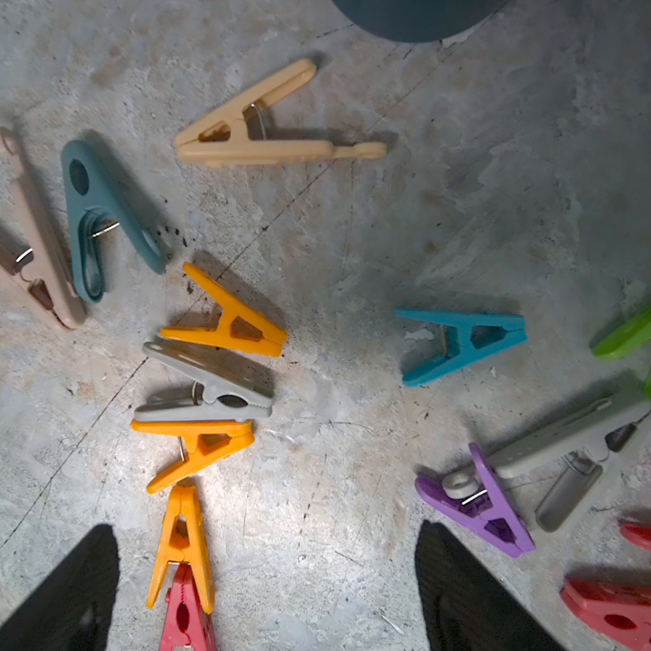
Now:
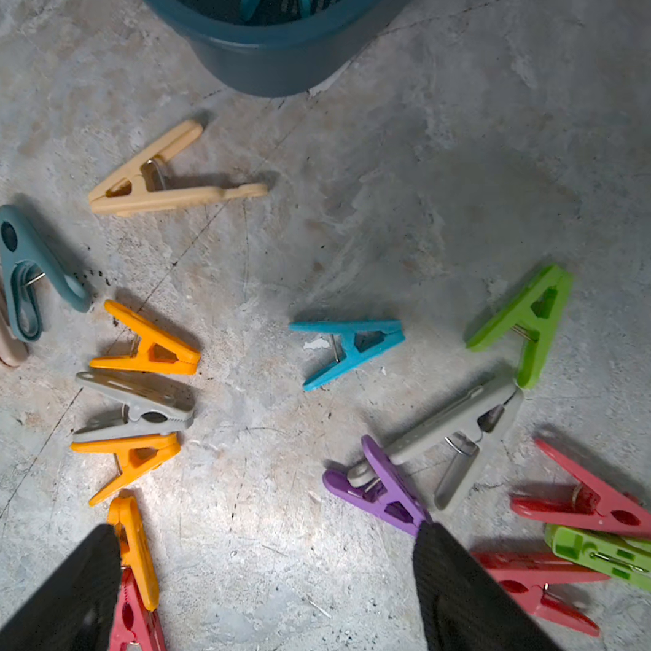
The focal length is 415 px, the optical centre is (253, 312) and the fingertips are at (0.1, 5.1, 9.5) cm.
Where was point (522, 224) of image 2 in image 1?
out of view
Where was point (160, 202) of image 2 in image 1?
[261, 154]
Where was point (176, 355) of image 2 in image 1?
[262, 333]
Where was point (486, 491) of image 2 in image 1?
[593, 514]
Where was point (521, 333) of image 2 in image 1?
out of view
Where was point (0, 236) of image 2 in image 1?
[68, 176]
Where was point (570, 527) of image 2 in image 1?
out of view
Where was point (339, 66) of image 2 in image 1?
[484, 16]
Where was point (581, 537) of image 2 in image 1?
out of view
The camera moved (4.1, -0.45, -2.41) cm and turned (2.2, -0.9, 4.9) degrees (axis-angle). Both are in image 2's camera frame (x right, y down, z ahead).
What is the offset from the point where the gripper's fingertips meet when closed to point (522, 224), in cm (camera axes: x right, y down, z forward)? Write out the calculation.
Match in image 1: out of view, so can't triangulate
Estimated depth ≈ 18.0 cm
Right of the camera ≈ 11.7 cm
Down from the camera ≈ -3.6 cm
From the fingertips = (right, down, depth) - fingertips = (11.7, -3.6, 18.0) - (0.1, 5.1, 9.5) = (11.6, -8.7, 8.5) cm
Is that point where the fingertips would close? no
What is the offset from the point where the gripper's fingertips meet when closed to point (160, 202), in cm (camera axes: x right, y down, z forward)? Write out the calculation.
Match in image 1: (261, 154)
Lens distortion: small
Without the rotation = (261, 154) rotated by (-2.2, 0.9, -4.9) degrees = (255, 172)
Parallax in x = 255 - 160 = 95 px
Pixels from centre = 255 - 253 = 2 px
Depth = (focal length × move right - pixels from centre × move ahead) / parallax = (415 × 4.1 - 2 × (-2.41)) / 95 = (1701.5 - (-4.82)) / 95 = 1706.32 / 95 = 18.0 cm
Right of the camera ≈ -4.0 cm
Down from the camera ≈ -4.4 cm
From the fingertips = (right, down, depth) - fingertips = (-4.0, -4.4, 18.0) - (0.1, 5.1, 9.5) = (-4.1, -9.5, 8.5) cm
Is that point where the fingertips would close? no
